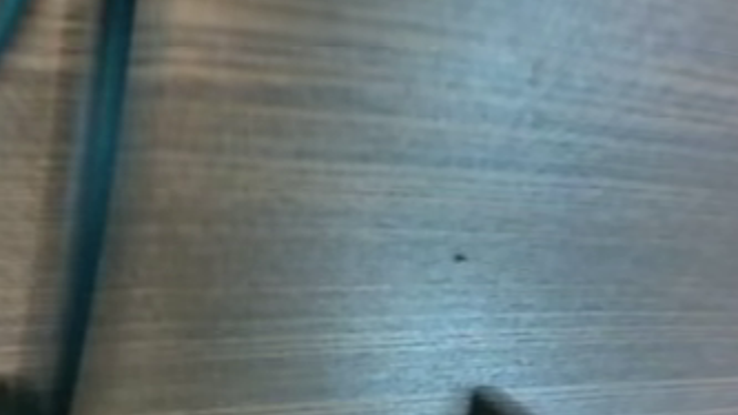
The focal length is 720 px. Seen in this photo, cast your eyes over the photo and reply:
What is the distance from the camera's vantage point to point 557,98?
0.575ft

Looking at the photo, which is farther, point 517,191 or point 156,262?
point 517,191

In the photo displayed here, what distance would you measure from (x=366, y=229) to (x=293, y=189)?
2.2 cm

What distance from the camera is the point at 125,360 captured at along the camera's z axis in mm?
153

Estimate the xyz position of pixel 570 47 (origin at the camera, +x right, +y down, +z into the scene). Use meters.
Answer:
(0.045, -0.036, 0.170)

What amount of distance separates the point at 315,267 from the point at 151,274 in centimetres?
3.8

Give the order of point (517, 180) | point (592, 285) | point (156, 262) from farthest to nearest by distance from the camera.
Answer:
1. point (592, 285)
2. point (517, 180)
3. point (156, 262)

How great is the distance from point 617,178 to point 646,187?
0.011 meters

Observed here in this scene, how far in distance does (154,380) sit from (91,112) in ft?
0.214

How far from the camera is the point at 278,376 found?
0.573 feet

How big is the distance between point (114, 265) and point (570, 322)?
129 millimetres

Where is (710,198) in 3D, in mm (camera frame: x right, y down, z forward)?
(92, -3, 215)

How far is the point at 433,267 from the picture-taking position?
0.181m

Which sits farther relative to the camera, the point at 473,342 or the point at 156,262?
the point at 473,342

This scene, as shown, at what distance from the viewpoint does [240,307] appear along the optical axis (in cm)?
16.1

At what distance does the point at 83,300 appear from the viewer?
0.467 ft

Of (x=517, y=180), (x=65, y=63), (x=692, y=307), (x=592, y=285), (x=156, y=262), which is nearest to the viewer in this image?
(x=65, y=63)

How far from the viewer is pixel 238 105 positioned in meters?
0.140

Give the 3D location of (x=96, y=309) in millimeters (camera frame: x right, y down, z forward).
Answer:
(-57, 22, 145)

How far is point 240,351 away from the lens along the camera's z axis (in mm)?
166

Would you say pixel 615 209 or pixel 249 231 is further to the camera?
pixel 615 209

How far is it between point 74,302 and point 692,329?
0.608 ft

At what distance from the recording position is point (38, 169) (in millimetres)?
127
